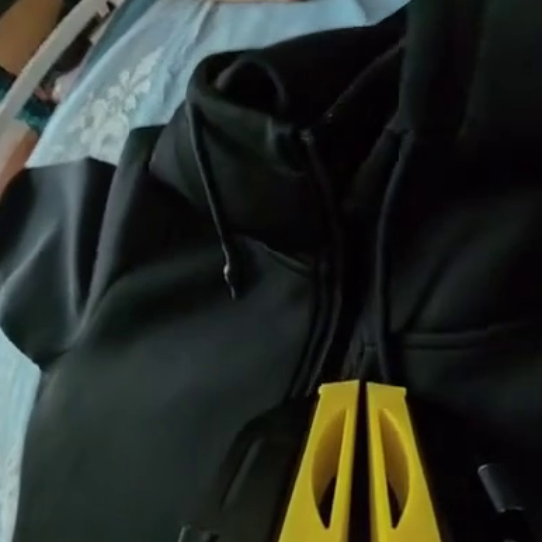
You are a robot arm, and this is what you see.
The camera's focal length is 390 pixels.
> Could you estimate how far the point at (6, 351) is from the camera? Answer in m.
0.449 meters
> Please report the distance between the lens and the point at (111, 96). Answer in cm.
50.9 centimeters
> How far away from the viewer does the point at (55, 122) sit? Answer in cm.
61.2 centimeters
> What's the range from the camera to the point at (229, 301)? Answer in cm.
23.9 centimeters
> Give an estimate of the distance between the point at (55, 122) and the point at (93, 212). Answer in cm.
36.7 centimeters
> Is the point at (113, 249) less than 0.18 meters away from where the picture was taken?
No
